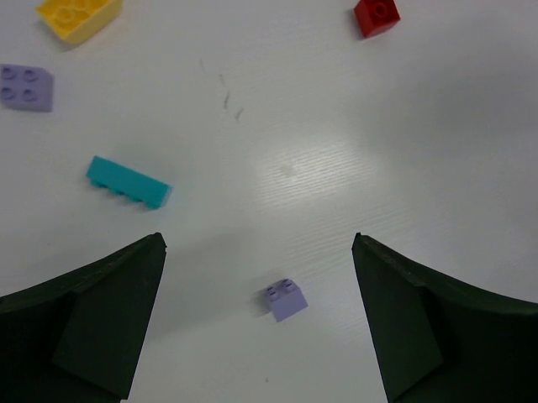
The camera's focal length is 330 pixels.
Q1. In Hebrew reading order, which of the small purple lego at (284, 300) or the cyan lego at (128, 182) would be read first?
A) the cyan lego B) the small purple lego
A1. B

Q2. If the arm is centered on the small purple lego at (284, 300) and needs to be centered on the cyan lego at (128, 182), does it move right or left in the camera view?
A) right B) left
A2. B

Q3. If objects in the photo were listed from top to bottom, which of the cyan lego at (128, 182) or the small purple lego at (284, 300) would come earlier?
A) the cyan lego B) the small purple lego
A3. A

